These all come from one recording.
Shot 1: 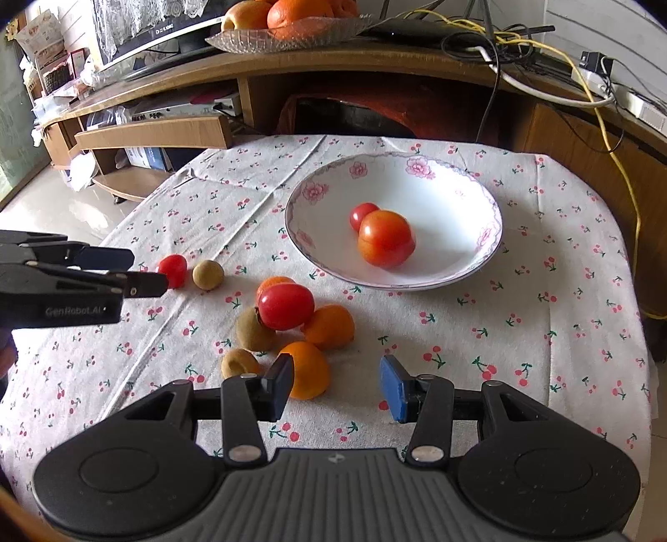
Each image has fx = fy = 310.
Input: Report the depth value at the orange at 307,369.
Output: 17 centimetres.
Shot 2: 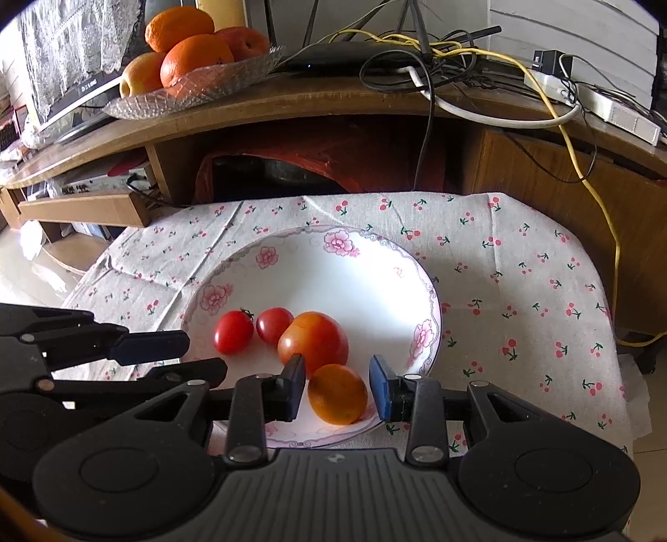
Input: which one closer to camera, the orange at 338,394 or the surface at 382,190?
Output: The orange at 338,394.
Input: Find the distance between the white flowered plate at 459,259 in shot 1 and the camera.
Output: 23 centimetres.
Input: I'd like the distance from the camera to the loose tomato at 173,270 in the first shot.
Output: 24 centimetres.
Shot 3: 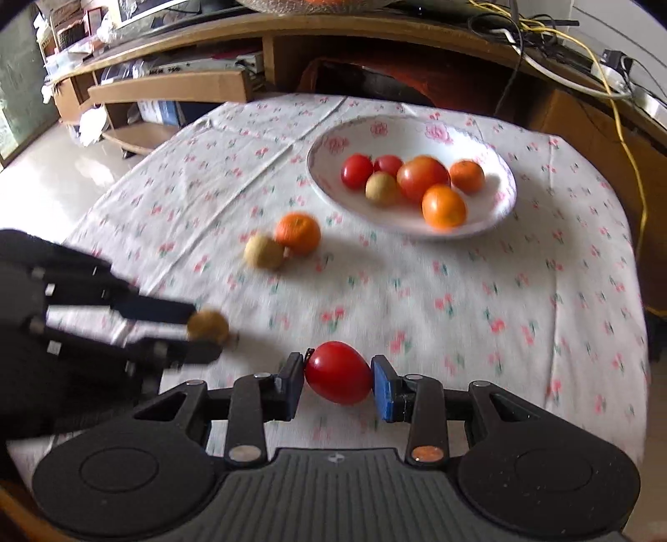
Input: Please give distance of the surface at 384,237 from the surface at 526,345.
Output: 13 centimetres.
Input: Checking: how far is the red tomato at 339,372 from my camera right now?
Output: 13 centimetres.
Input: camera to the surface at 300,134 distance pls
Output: 33 centimetres.
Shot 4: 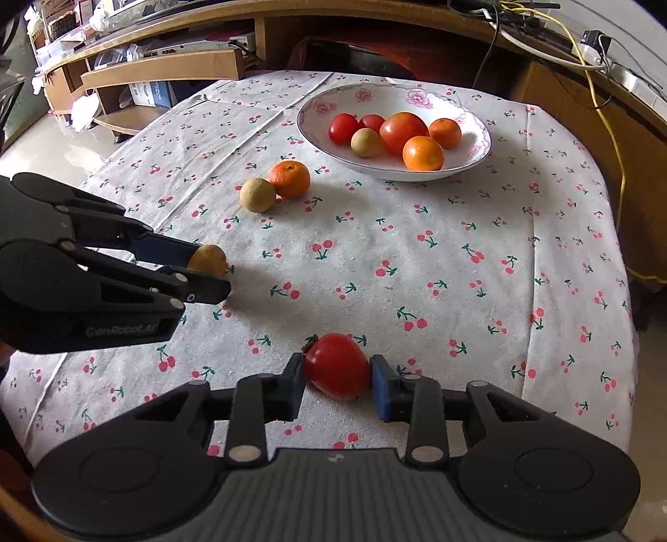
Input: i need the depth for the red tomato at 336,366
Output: 13 centimetres.
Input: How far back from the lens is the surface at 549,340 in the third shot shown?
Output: 18 centimetres.
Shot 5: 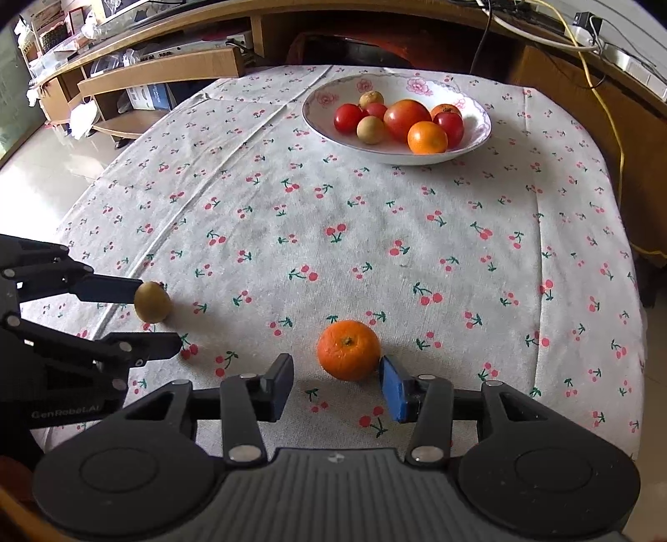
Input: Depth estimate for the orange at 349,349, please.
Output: 14 centimetres.
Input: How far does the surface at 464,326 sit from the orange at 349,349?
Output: 8 centimetres.
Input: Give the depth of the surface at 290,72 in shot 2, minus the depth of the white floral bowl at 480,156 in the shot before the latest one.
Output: 12 centimetres.
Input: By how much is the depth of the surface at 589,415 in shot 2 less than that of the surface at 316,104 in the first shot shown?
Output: 28 centimetres.
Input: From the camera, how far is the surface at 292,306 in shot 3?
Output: 21 centimetres.
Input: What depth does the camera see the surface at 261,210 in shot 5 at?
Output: 23 centimetres.
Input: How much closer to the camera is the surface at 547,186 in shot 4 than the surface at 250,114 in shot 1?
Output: 16 centimetres.
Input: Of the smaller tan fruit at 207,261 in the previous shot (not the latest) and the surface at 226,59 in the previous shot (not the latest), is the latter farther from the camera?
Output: Yes.
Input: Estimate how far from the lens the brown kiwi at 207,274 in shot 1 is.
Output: 24 centimetres.
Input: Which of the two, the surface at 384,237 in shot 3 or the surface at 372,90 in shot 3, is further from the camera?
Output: The surface at 372,90 in shot 3.
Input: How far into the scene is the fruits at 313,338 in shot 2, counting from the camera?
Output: 18 centimetres.
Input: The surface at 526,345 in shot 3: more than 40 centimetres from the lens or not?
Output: No.
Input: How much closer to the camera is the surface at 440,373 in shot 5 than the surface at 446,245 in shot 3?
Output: 7 centimetres.
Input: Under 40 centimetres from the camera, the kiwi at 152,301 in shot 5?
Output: Yes.
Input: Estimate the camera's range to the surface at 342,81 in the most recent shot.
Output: 29 centimetres.
